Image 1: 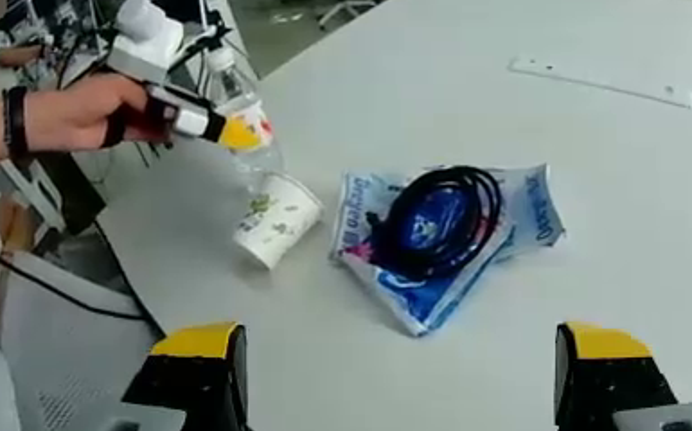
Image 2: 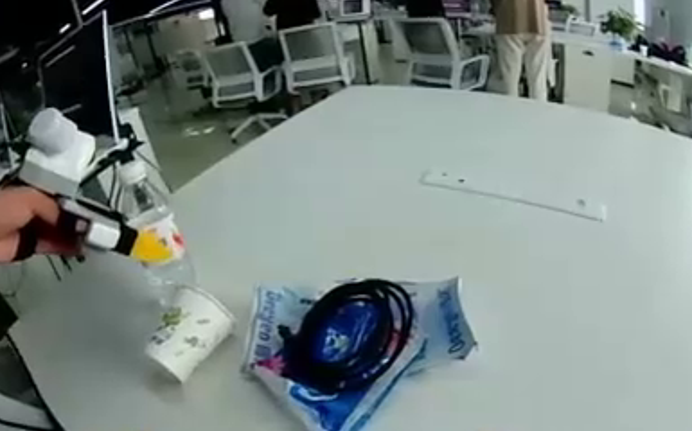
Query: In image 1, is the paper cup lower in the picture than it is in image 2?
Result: No.
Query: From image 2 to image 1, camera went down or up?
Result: Down.
